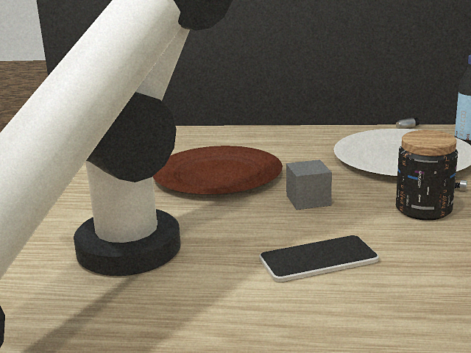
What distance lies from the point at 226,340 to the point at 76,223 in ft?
1.263

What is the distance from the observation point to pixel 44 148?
0.627m

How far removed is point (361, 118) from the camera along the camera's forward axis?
1.577 m

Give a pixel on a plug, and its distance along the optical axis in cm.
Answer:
(407,123), 133.0 cm

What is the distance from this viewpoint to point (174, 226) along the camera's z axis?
0.892 metres

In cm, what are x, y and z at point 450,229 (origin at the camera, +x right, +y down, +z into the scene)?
(30.5, 7.5, 92.4)

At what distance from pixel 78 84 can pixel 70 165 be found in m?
0.087

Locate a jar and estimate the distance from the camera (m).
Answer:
(426,174), 0.920 m

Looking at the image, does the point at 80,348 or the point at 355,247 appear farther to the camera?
the point at 355,247

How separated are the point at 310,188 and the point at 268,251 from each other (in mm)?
165

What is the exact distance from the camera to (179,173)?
3.788 feet

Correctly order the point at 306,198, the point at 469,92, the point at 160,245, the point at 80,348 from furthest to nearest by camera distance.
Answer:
1. the point at 469,92
2. the point at 306,198
3. the point at 160,245
4. the point at 80,348

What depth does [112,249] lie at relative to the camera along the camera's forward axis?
32.93 inches

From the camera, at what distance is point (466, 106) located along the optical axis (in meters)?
1.199

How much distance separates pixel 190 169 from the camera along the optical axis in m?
1.170

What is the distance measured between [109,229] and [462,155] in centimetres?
65.3

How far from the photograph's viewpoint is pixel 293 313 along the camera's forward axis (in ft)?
2.455

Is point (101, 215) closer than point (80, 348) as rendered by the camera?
No

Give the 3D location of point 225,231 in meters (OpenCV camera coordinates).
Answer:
(-0.014, 0.080, 0.948)
